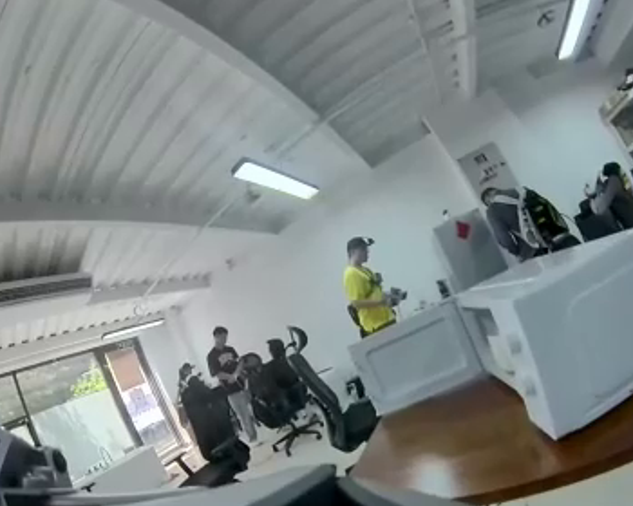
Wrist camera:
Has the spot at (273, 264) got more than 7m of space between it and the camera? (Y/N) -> N
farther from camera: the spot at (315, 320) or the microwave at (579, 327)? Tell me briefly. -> The spot at (315, 320) is the farther one.
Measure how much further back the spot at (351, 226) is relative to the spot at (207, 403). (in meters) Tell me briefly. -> It's 1.80m deeper.
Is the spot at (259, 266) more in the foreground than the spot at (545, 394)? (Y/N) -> N
